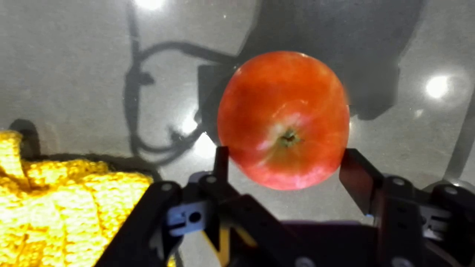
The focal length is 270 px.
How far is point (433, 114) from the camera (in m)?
0.224
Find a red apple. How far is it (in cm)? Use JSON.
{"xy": [284, 107], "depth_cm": 13.8}
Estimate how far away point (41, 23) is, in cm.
19.7
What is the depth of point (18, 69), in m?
0.205
